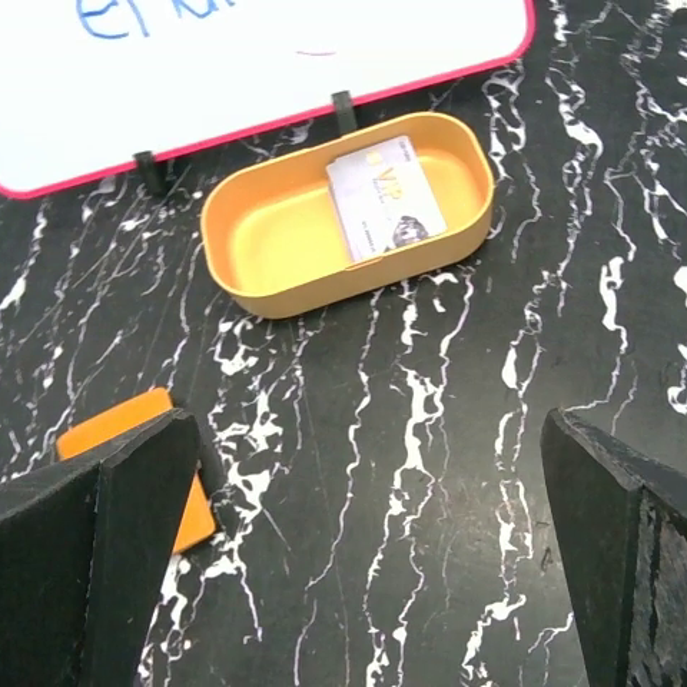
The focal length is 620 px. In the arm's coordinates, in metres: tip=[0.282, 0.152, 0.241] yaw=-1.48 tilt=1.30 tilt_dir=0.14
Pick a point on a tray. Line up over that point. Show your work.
Tray: at (284, 292)
Where the gripper would land: (445, 540)
Gap right in the image ≈ -0.090 m
Gap up in the image ≈ 0.146 m
Image right, in the arm's axes = (cos(yaw), sin(yaw)) = (cos(-1.48), sin(-1.48)) = (0.091, -0.996)
Image up, in the arm's axes = (-sin(yaw), cos(yaw)) = (0.996, 0.091)
Move = gap right × image right + gap up × image up = -0.090 × (0.091, -0.996) + 0.146 × (0.996, 0.091) = (0.137, 0.103) m
New position = tip + move = (0.282, 0.152) + (0.137, 0.103) = (0.419, 0.255) m
Distance to move = √(0.137² + 0.103²) = 0.171 m
Lined up before moving (within 0.02 m)? 0.171 ≥ 0.02, so no
